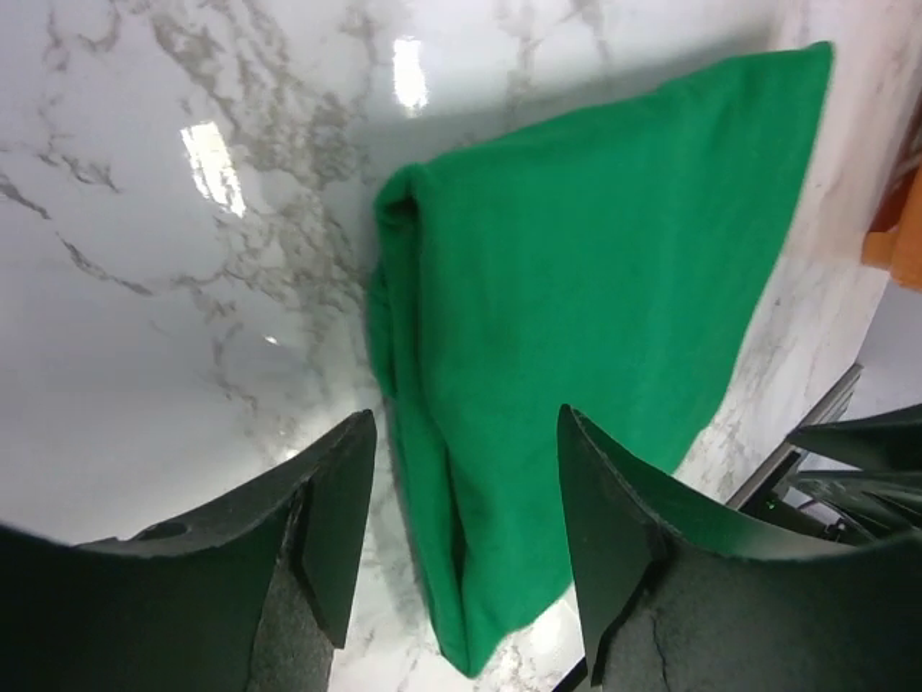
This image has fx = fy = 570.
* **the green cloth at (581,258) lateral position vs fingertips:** 4 centimetres to the right
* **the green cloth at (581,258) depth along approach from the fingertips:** 5 centimetres
